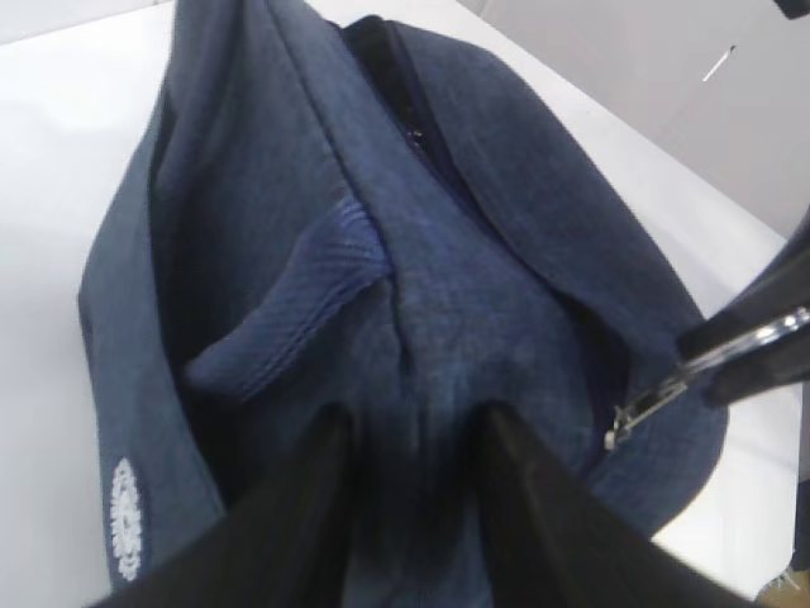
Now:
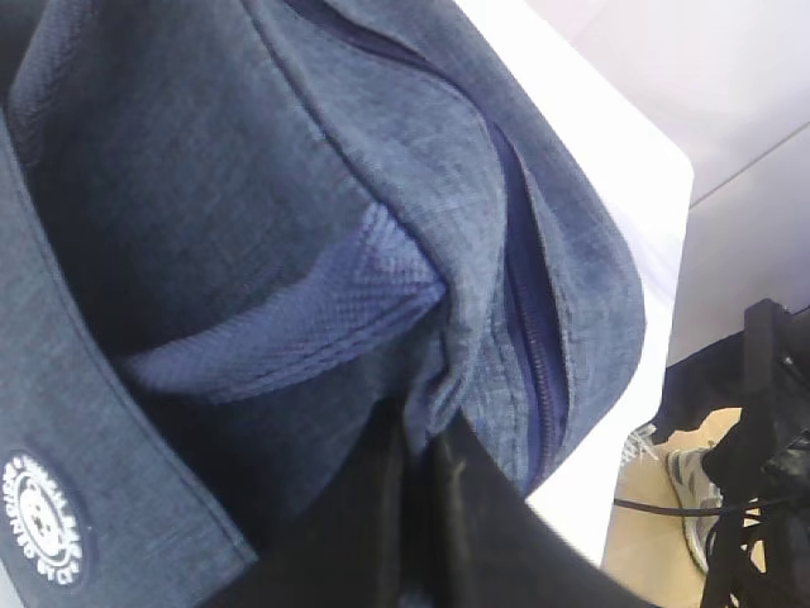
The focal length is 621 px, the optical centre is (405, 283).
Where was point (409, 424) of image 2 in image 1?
on the gripper
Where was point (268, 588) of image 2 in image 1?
on the gripper
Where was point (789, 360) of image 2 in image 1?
out of view
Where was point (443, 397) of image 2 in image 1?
moved
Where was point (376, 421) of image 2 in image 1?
on the gripper
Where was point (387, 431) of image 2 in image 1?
on the gripper
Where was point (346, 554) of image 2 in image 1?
on the gripper
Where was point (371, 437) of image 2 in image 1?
on the gripper
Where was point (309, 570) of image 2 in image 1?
on the gripper
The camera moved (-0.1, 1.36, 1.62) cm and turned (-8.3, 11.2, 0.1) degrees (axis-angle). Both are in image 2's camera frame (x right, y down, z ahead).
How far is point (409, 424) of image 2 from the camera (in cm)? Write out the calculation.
Same point in image 1: it moves with the camera, so can't triangulate
Depth ~ 10.3 cm
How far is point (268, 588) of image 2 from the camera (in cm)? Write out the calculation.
Same point in image 1: it moves with the camera, so can't triangulate
Depth ~ 6.3 cm
